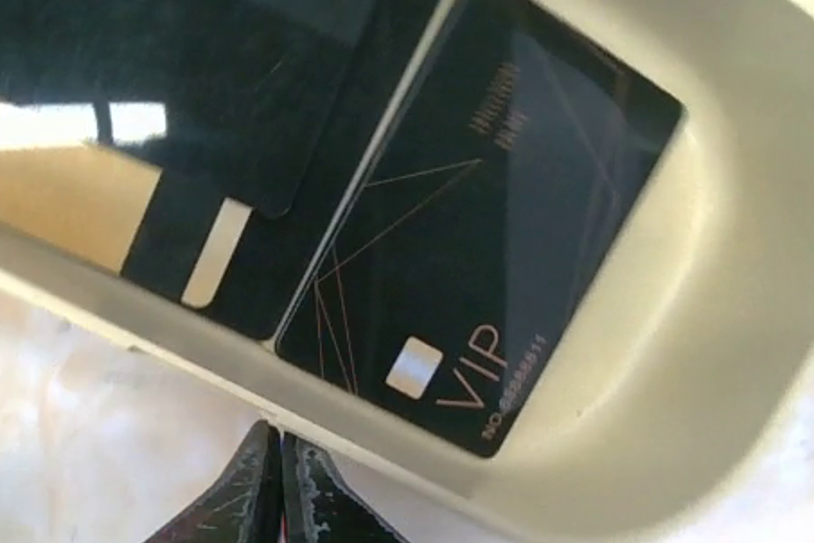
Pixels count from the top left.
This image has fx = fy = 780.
the black card at (534, 130) estimated length: 8.5cm
sensor-to-black card at (534, 130) distance: 15.7cm
